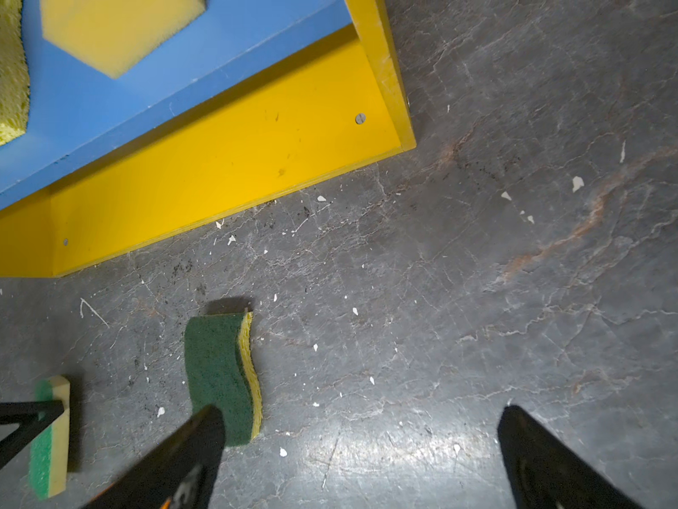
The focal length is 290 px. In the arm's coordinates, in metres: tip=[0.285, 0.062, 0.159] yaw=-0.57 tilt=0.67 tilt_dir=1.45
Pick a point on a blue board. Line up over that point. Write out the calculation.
Blue board: at (90, 112)
Where the gripper would land: (418, 342)
Offset right in the picture: about -0.168 m
Offset up in the picture: about 0.138 m
Picture right, in the arm's axes = (cos(yaw), sin(yaw)) = (cos(-0.57), sin(-0.57)) = (0.842, -0.540)
Picture up, in the arm's axes = (-sin(yaw), cos(yaw)) = (0.540, 0.842)
Move = offset right * picture right + offset up * picture up = -0.168 * (0.842, -0.540) + 0.138 * (0.540, 0.842) = (-0.067, 0.207) m
Target = tip + move = (0.285, 0.062) + (-0.067, 0.207) = (0.218, 0.269) m
Length of the move = sqrt((-0.067)^2 + 0.207^2) = 0.218 m
Lined up to begin with (within 0.02 m)? 0.218 >= 0.02, so no
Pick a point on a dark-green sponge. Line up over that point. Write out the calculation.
Dark-green sponge: at (223, 382)
Where the gripper would land: (418, 342)
Offset right in the picture: about -0.176 m
Offset up in the picture: about -0.038 m
Picture right, in the arm's axes = (cos(yaw), sin(yaw)) = (cos(-0.57), sin(-0.57)) = (0.842, -0.540)
Picture up, in the arm's axes = (-sin(yaw), cos(yaw)) = (0.540, 0.842)
Move = offset right * picture right + offset up * picture up = -0.176 * (0.842, -0.540) + (-0.038) * (0.540, 0.842) = (-0.169, 0.063) m
Target = tip + move = (0.285, 0.062) + (-0.169, 0.063) = (0.116, 0.125) m
Length of the move = sqrt((-0.169)^2 + 0.063^2) = 0.180 m
Lined up to begin with (within 0.02 m)? 0.180 >= 0.02, so no
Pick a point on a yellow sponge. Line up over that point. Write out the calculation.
Yellow sponge: at (107, 32)
Where the gripper would land: (418, 342)
Offset right in the picture: about -0.125 m
Offset up in the picture: about 0.158 m
Picture right, in the arm's axes = (cos(yaw), sin(yaw)) = (cos(-0.57), sin(-0.57)) = (0.842, -0.540)
Picture up, in the arm's axes = (-sin(yaw), cos(yaw)) = (0.540, 0.842)
Move = offset right * picture right + offset up * picture up = -0.125 * (0.842, -0.540) + 0.158 * (0.540, 0.842) = (-0.020, 0.201) m
Target = tip + move = (0.285, 0.062) + (-0.020, 0.201) = (0.265, 0.263) m
Length of the move = sqrt((-0.020)^2 + 0.201^2) = 0.202 m
Lined up to begin with (within 0.02 m)? 0.202 >= 0.02, so no
